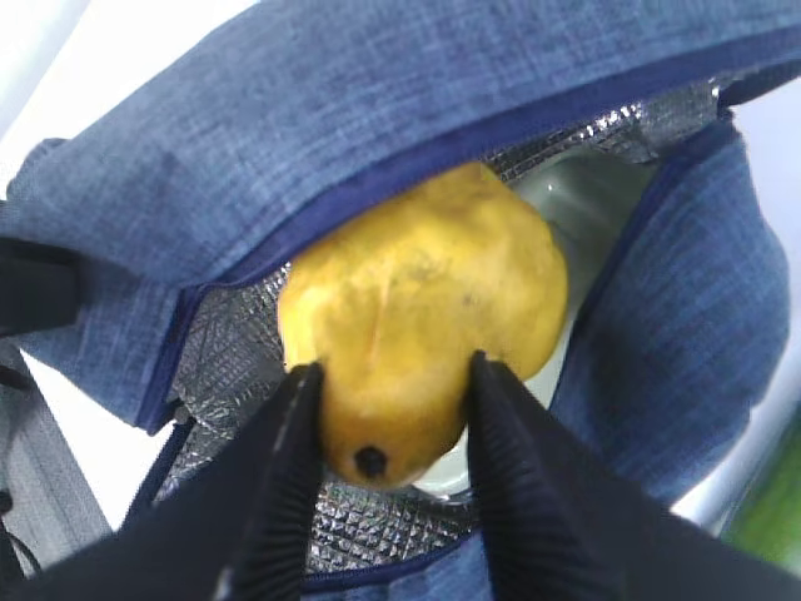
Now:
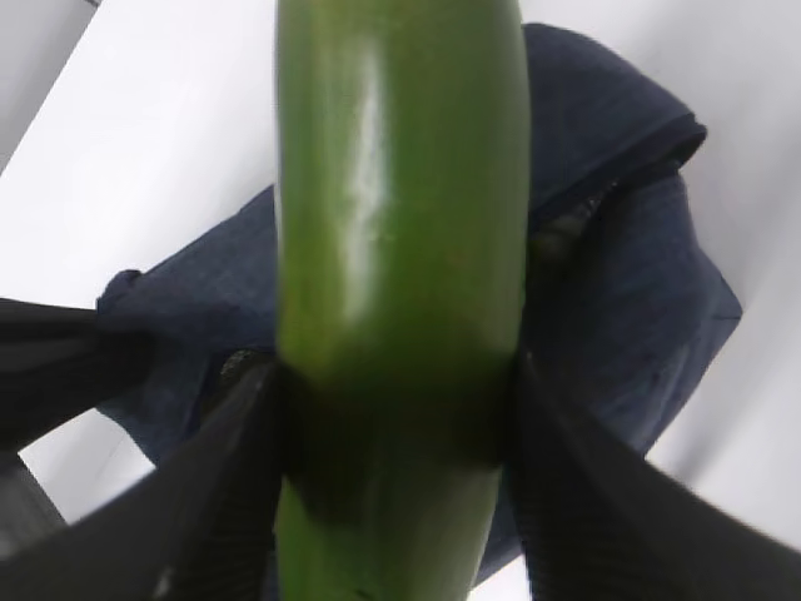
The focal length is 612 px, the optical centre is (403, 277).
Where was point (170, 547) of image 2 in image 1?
on the gripper
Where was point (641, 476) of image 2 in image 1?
on the gripper
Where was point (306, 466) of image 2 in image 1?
moved
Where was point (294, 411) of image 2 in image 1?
on the gripper
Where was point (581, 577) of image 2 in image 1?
on the gripper
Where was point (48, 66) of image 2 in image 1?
out of view
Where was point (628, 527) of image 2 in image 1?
on the gripper
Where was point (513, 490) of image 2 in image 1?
on the gripper
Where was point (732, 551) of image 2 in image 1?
on the gripper
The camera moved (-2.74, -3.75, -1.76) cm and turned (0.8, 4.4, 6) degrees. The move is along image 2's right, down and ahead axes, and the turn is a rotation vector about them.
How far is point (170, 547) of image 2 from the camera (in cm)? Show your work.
In image 1: it moves with the camera, so can't triangulate
Depth by eye: about 6.4 cm
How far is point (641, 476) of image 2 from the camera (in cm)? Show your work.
In image 1: it moves with the camera, so can't triangulate
Depth by eye: about 7.9 cm
